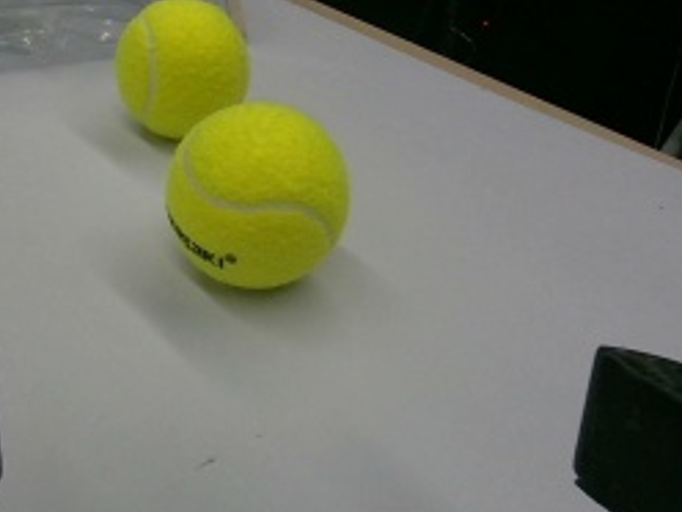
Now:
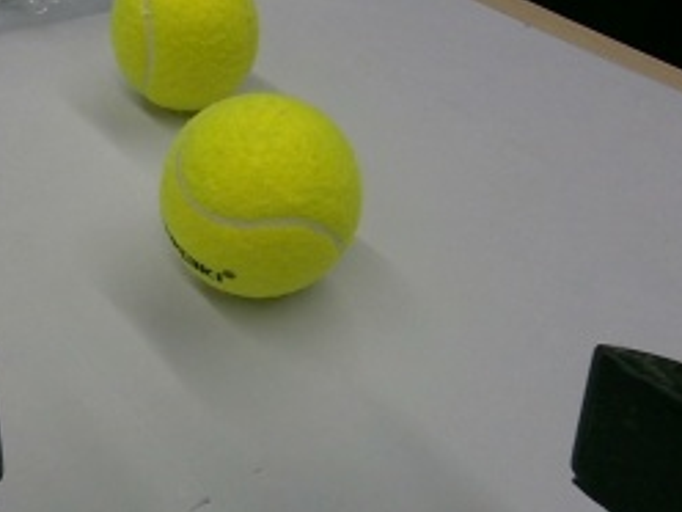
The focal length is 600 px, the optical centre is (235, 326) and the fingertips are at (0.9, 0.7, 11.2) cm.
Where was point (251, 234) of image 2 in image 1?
[253, 217]
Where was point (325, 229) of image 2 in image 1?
[319, 217]
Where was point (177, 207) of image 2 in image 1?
[184, 196]
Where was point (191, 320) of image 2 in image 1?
[192, 310]
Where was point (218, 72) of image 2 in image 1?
[214, 102]
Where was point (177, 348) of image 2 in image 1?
[180, 331]
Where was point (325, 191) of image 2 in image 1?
[320, 181]
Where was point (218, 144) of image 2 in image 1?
[224, 138]
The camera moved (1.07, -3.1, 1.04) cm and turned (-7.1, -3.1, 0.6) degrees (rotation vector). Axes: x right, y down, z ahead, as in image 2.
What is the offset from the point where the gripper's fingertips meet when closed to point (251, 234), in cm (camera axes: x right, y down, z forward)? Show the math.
Same point in image 1: (253, 217)
Lens distortion: small
Corrected for the turn = (253, 217) rotated by (7.1, 3.1, -0.6) degrees = (285, 137)
Parallax in y = 137 - 234 = -97 px
Pixels from centre = 137 - 326 = -189 px
Depth = (focal length × move down - pixels from centre × move ahead) / parallax = (600 × (-3.1) - (-189) × 1.04) / (-97) = (-1860 - (-196.56)) / (-97) = -1663.44 / (-97) = 17.1 cm
Right of the camera = (x - centre x) × depth / focal length = (251 - 235) × 17.1 / 600 = 0.5 cm
Down from the camera = (y - centre y) × depth / focal length = (234 - 326) × 17.1 / 600 = -2.6 cm
Offset = (right, down, depth) - fingertips = (0.5, -2.6, 17.1) - (0.9, 0.7, 11.2) = (-0.4, -3.3, 5.9) cm
Is that point where the fingertips would close? no
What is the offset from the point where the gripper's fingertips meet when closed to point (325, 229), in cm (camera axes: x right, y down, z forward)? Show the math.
Same point in image 1: (319, 217)
Lens distortion: small
Corrected for the turn = (319, 217) rotated by (7.1, 3.1, -0.6) degrees = (354, 135)
Parallax in y = 135 - 229 = -94 px
Pixels from centre = 135 - 326 = -191 px
Depth = (focal length × move down - pixels from centre × move ahead) / parallax = (600 × (-3.1) - (-191) × 1.04) / (-94) = (-1860 - (-198.64)) / (-94) = -1661.36 / (-94) = 17.7 cm
Right of the camera = (x - centre x) × depth / focal length = (325 - 235) × 17.7 / 600 = 2.7 cm
Down from the camera = (y - centre y) × depth / focal length = (229 - 326) × 17.7 / 600 = -2.9 cm
Offset = (right, down, depth) - fingertips = (2.7, -2.9, 17.7) - (0.9, 0.7, 11.2) = (1.8, -3.6, 6.5) cm
Is that point where the fingertips would close? no
